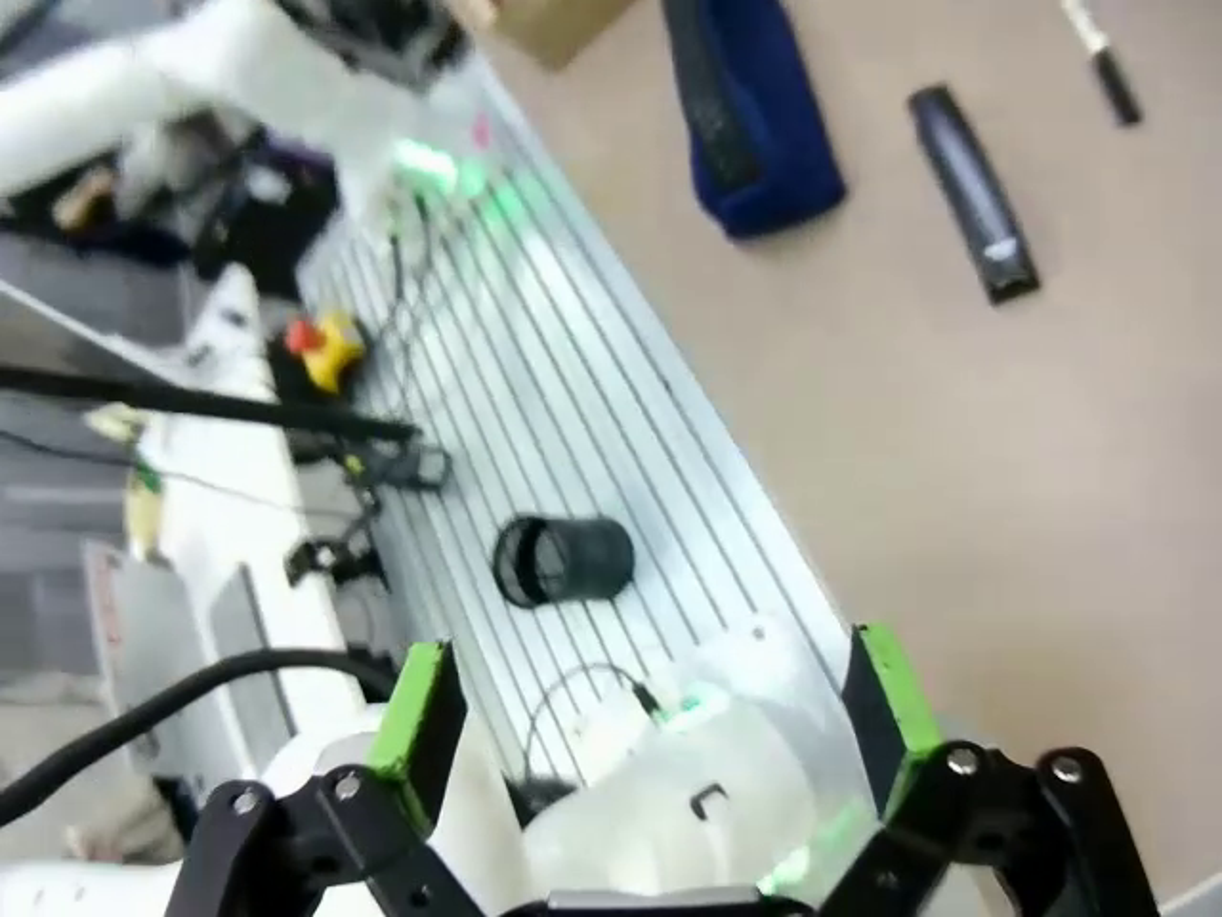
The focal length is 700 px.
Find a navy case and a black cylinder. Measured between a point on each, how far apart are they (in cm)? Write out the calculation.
Navy case: pixel (753, 106), depth ≈ 33.7 cm
Black cylinder: pixel (560, 556), depth ≈ 56.6 cm
Offset in the image plane ≈ 29.1 cm
Depth offset = 56.6 − 33.7 = 22.9 cm
Straight-line distance = √(offset in the image plane² + depth offset²) = √(29.1² + 22.9²) = 37.0 cm
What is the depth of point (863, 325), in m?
0.37
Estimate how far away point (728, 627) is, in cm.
56.1
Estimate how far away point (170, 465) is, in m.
1.05
